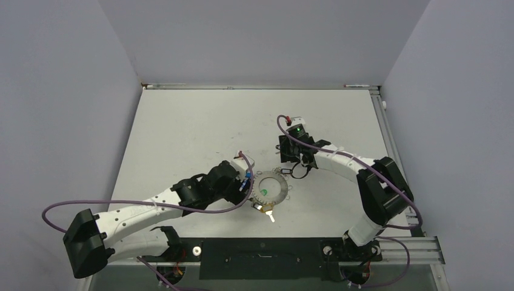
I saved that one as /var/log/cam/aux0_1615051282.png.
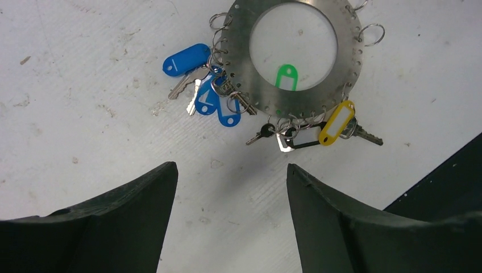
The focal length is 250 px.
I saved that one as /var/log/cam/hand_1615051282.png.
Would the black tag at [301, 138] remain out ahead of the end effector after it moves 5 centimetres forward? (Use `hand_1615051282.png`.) Yes
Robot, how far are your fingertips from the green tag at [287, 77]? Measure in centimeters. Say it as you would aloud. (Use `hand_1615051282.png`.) Thirteen centimetres
